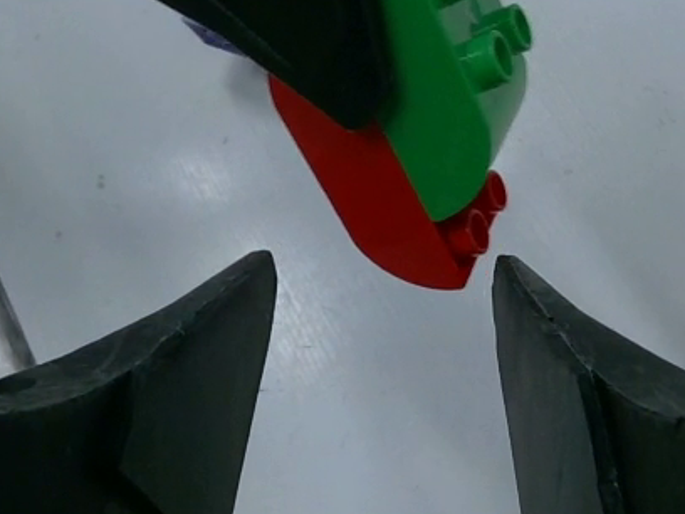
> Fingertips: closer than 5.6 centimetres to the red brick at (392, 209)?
yes
